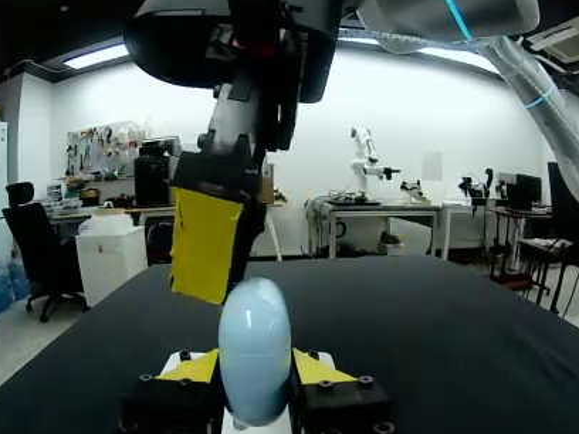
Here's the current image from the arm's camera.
The range from the camera to point (446,287) is 0.5m.
Comparing how far the pale blue case at (254,345) and point (263,253) are from the camera, the farther is point (263,253).
From the viewpoint of this photo, point (58,143) is 2.8m away.
